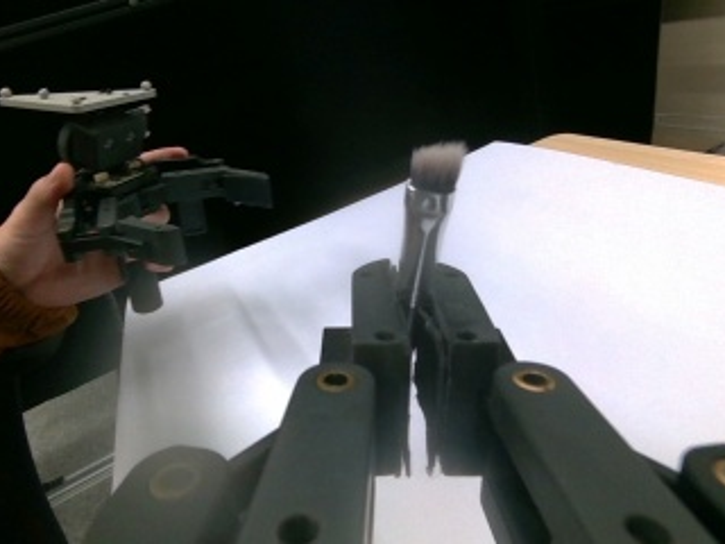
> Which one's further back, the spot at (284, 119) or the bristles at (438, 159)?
the spot at (284, 119)
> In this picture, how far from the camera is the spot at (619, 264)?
13.6 in
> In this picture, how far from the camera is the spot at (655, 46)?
45.1 in
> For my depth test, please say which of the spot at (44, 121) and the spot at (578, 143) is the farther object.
the spot at (44, 121)
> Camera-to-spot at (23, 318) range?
13.9 in
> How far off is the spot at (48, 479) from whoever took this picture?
55.5 in
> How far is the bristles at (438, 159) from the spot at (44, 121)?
46.7 in
